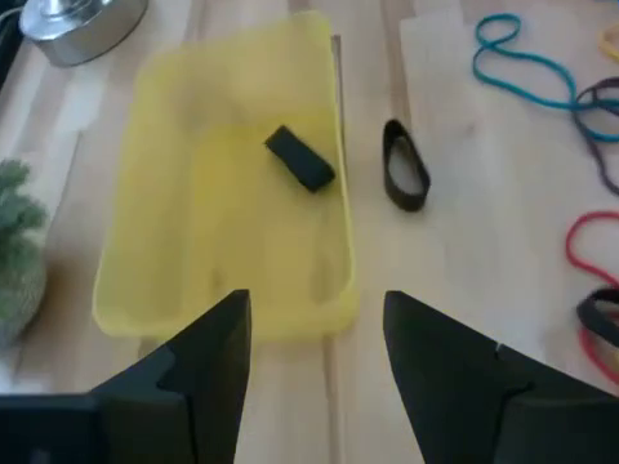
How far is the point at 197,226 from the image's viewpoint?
0.915ft

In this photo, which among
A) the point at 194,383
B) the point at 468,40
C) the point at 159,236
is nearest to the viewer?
the point at 194,383

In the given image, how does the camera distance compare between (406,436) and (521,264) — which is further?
(521,264)

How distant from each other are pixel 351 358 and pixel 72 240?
0.738ft

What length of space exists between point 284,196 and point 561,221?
156 mm

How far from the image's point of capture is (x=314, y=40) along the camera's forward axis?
10.09 inches

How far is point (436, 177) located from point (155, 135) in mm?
180

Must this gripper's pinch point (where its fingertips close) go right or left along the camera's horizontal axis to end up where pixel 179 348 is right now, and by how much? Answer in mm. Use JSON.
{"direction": "left", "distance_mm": 25}

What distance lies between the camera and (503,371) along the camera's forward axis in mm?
66

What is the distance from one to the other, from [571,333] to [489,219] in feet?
0.223

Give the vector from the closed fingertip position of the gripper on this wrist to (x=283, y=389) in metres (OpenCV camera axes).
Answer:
(-0.017, 0.064, 0.110)

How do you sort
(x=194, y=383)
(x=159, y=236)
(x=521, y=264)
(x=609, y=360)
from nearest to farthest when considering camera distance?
(x=194, y=383) → (x=609, y=360) → (x=521, y=264) → (x=159, y=236)

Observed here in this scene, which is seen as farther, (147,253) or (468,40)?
(468,40)

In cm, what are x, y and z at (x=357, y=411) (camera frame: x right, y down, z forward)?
(2.4, 8.9, 20.7)

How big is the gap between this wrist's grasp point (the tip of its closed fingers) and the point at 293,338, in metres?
0.128

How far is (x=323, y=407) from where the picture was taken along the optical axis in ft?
0.694

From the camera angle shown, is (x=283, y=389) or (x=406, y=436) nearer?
(x=406, y=436)

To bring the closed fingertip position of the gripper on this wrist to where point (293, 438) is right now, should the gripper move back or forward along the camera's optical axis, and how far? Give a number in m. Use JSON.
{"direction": "forward", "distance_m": 0.098}

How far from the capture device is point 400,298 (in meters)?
0.102

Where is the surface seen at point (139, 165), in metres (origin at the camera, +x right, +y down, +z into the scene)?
(-0.102, -0.040, 0.244)

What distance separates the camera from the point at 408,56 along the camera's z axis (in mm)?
302

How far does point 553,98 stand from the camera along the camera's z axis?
259mm

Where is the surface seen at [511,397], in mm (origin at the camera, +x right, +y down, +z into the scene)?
(28, 23, 59)

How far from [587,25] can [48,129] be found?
0.429 meters

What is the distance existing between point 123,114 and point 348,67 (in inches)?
7.69

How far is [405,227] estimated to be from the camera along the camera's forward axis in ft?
0.803

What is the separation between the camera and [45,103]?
38.8 centimetres
